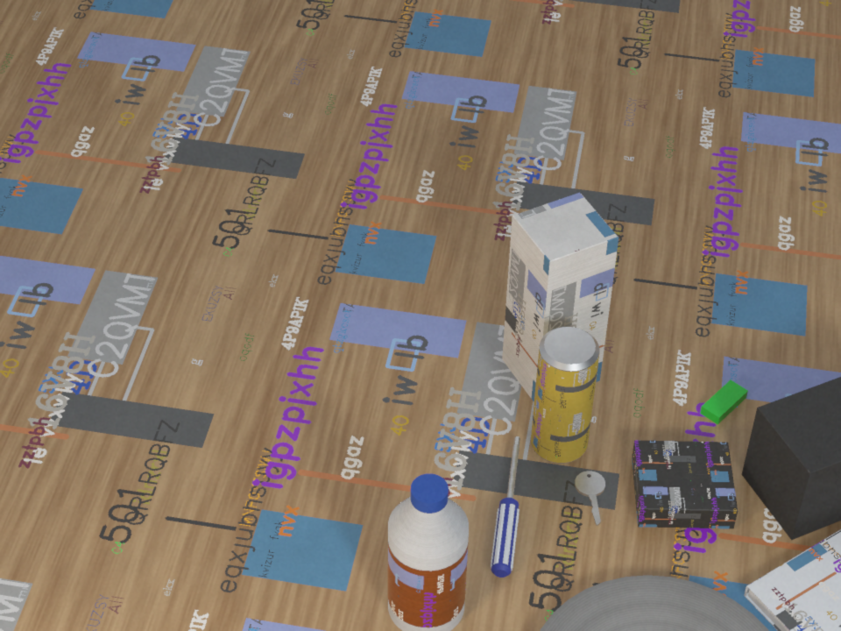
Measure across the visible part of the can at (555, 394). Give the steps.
Physical size ~ 5.1 cm
Endpoints: (535, 392), (593, 398)
Size in the image = sqrt((593 - 535)**2 + (398 - 392)**2) = 58 px
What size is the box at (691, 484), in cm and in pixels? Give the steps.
Physical size ~ 8.8 cm
Endpoints: (634, 483), (733, 485)
Size in the image = sqrt((733 - 634)**2 + (485 - 483)**2) = 99 px
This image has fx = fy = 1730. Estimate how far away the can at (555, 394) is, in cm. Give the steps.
Distance from the camera = focal length * physical size / size in the image = 1730 * 5.1 / 58 = 152.1 cm
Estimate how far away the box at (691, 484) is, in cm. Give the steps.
Distance from the camera = focal length * physical size / size in the image = 1730 * 8.8 / 99 = 153.8 cm
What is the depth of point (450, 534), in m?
1.382
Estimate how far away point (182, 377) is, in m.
1.663
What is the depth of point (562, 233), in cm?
153.2
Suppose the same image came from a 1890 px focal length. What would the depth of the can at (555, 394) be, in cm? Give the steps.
Distance from the camera = focal length * physical size / size in the image = 1890 * 5.1 / 58 = 166.2 cm
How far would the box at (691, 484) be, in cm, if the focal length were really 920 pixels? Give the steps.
Distance from the camera = focal length * physical size / size in the image = 920 * 8.8 / 99 = 81.8 cm
